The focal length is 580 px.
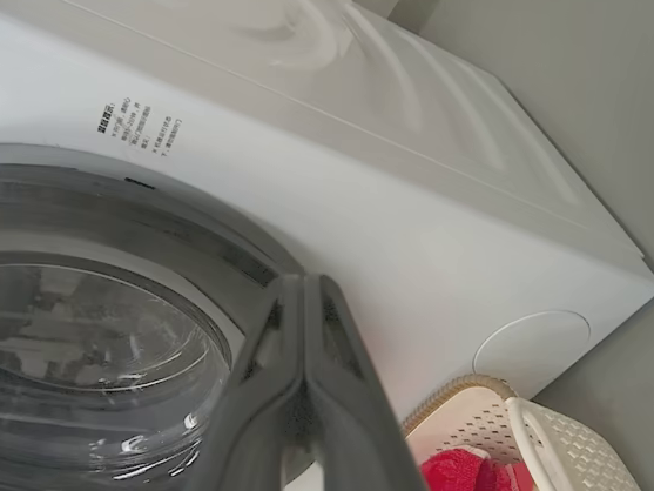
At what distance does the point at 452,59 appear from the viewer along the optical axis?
85.2 cm

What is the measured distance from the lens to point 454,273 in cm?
49.3

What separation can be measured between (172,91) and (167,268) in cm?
12.5

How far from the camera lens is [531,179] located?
57.7 cm

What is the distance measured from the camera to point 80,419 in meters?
0.595

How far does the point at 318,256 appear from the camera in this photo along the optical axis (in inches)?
18.18

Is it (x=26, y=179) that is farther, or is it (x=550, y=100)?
(x=550, y=100)

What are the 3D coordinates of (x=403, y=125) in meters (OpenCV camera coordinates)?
(0.065, -0.106, 0.512)

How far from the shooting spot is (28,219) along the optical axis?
1.179 ft

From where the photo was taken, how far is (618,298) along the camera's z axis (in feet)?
1.777

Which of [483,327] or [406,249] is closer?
[406,249]

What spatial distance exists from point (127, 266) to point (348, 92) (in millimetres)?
242

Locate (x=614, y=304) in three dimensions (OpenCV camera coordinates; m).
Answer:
(0.263, 0.055, 0.545)

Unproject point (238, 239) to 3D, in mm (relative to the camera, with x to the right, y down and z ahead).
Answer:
(-63, -4, 399)

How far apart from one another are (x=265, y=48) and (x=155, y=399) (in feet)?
1.229

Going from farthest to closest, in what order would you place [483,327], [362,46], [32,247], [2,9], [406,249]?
1. [362,46]
2. [483,327]
3. [406,249]
4. [32,247]
5. [2,9]

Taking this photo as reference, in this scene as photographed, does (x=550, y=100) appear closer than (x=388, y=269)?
No

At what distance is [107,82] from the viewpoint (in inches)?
13.90

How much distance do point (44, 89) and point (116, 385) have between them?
0.342 meters

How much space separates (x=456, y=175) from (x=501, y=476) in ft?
1.012

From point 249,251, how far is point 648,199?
0.443 meters

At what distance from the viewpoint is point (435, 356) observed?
55.8 centimetres

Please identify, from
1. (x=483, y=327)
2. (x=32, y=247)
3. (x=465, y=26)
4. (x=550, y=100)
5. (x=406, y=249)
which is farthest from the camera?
(x=465, y=26)
